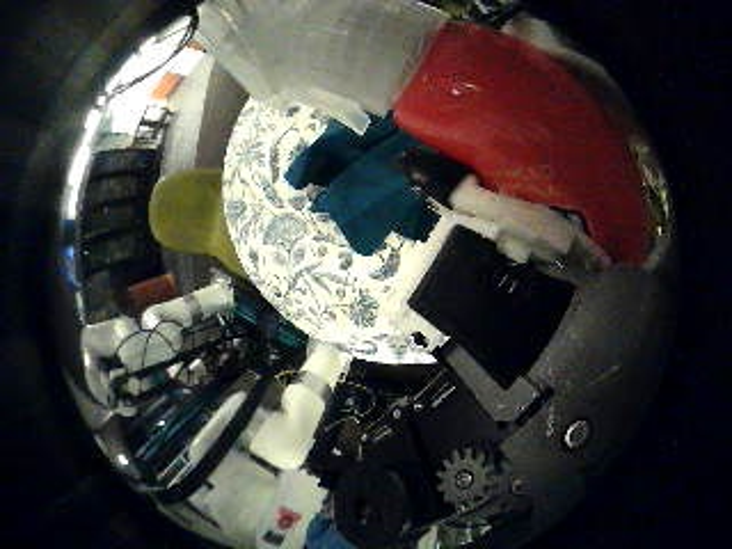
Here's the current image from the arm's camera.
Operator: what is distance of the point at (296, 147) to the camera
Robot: 30.7 centimeters
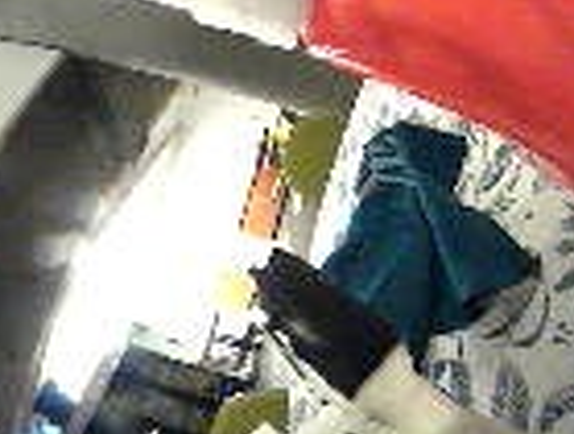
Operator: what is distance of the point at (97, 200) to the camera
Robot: 270.4 centimeters
